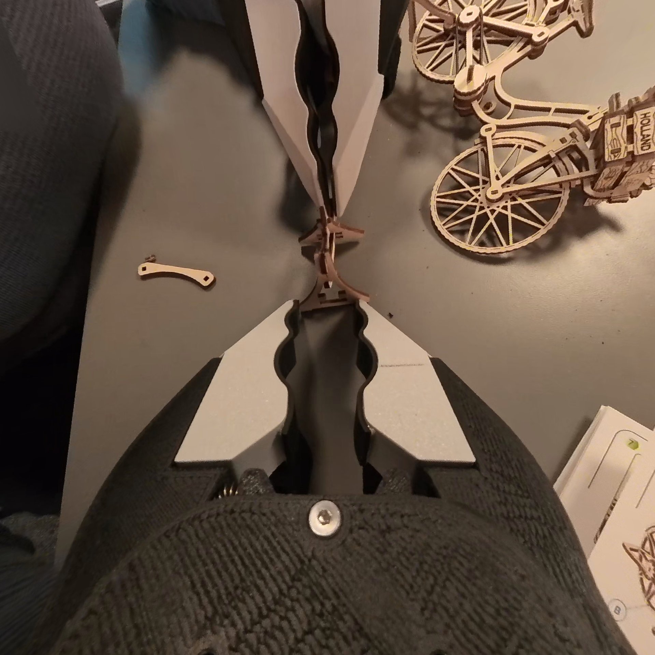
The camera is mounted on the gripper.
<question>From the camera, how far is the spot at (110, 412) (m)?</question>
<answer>It's 0.160 m away.</answer>
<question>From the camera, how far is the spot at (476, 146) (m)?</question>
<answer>It's 0.160 m away.</answer>
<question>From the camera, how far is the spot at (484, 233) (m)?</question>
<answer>It's 0.159 m away.</answer>
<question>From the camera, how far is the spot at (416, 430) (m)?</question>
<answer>It's 0.070 m away.</answer>
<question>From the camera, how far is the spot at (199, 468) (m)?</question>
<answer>It's 0.063 m away.</answer>
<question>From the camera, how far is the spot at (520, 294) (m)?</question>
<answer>It's 0.146 m away.</answer>
